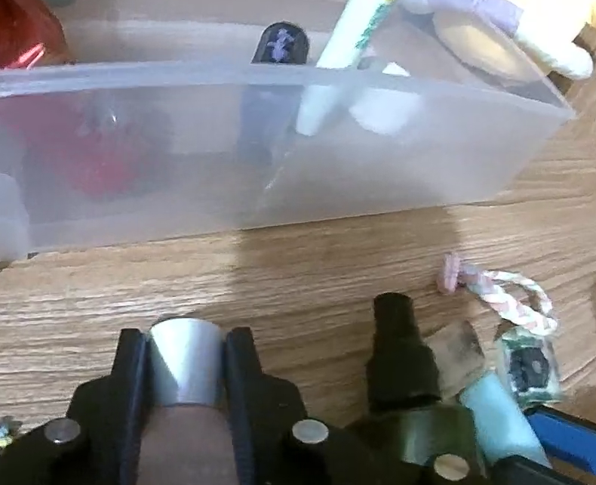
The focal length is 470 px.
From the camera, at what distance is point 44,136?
0.294ft

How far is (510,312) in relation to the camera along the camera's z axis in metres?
0.175

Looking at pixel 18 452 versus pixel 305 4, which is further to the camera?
pixel 305 4

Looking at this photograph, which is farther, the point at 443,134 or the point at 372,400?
the point at 443,134

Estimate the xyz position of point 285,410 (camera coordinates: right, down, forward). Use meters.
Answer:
(-0.001, 0.033, 0.089)

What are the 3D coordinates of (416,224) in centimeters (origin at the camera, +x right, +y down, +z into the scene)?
(5.6, -0.8, 21.4)

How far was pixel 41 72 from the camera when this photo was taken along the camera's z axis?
0.078 m

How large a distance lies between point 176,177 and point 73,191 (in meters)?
0.030

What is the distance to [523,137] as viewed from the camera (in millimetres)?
196

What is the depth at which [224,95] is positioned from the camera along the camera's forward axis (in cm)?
10.5

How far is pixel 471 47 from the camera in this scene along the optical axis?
244 mm

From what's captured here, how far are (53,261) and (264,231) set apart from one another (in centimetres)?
7.9

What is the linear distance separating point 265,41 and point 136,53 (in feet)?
0.217

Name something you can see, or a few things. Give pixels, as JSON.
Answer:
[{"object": "clear bin", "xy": [188, 160]}]

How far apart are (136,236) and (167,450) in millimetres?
81

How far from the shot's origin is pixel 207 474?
8.4cm

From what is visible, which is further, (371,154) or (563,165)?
(563,165)

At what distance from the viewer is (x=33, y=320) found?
0.122 m
